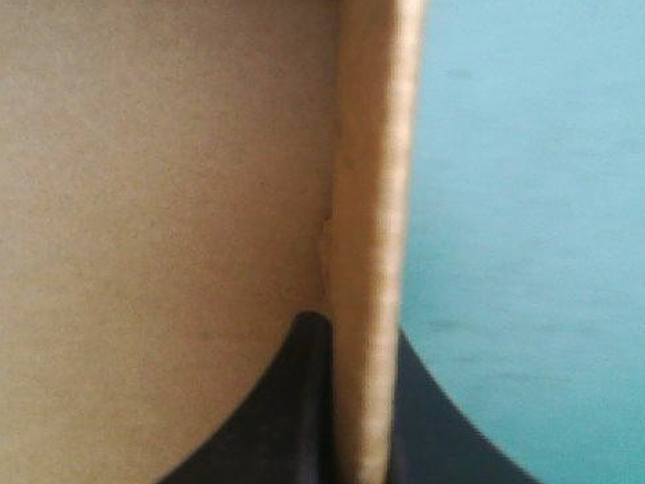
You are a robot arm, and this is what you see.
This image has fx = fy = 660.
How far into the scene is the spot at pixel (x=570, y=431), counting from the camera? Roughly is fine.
roughly 193 mm

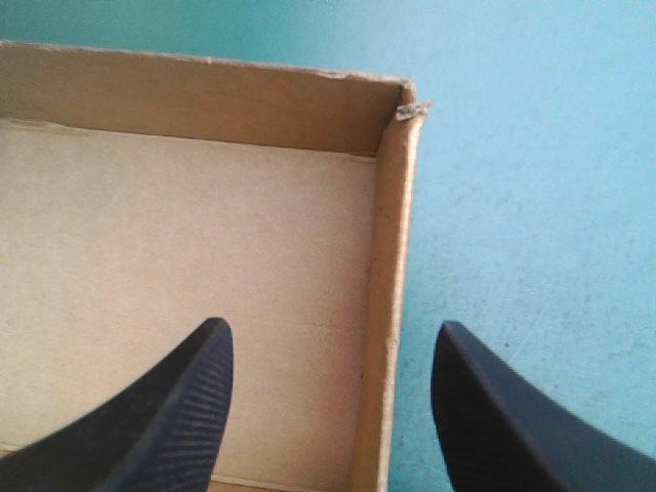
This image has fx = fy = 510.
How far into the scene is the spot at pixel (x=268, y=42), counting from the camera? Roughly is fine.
roughly 285 mm

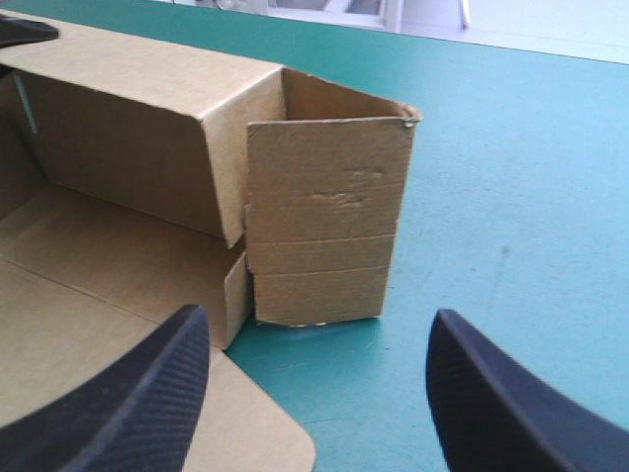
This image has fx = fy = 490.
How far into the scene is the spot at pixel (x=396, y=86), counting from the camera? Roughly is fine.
roughly 611 mm

